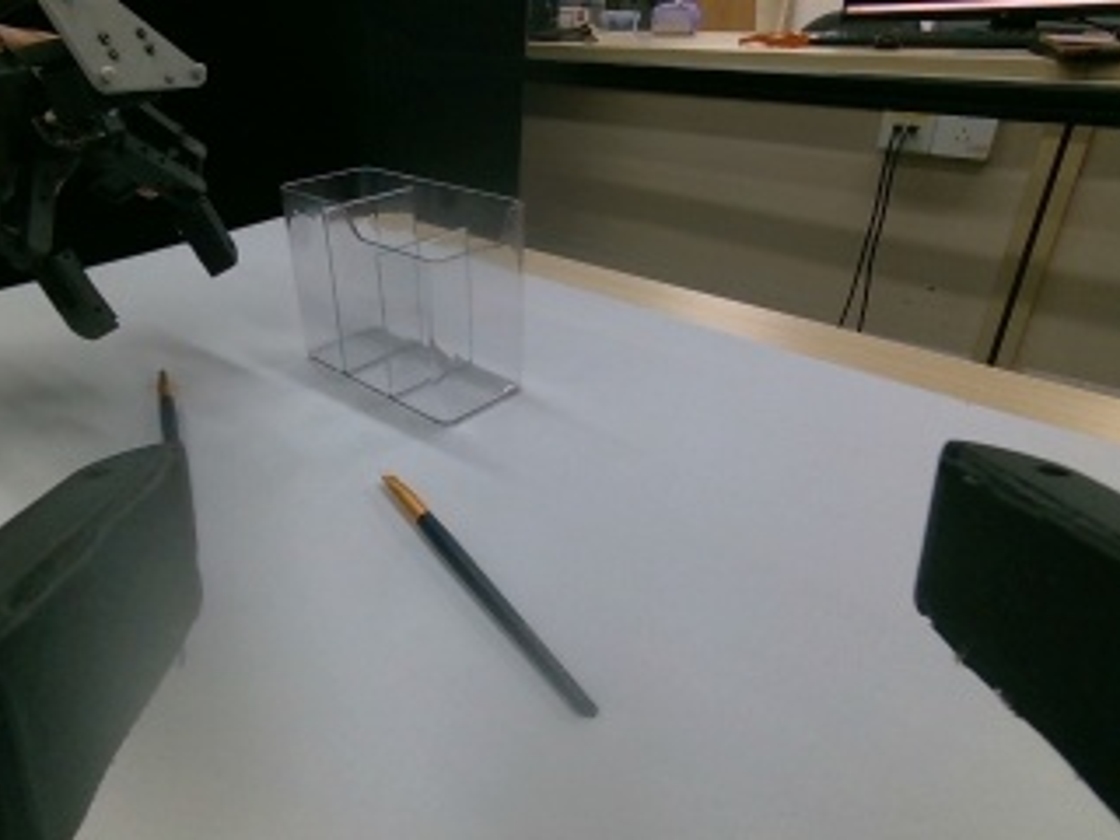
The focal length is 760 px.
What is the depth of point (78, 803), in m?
0.067
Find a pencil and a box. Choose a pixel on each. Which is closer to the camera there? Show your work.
Pencil: at (411, 502), depth ~ 31.3 cm
Box: at (446, 306), depth ~ 35.1 cm
Depths: 31.3 < 35.1
Closer: pencil
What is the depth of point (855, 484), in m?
0.326
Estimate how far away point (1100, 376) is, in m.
1.283
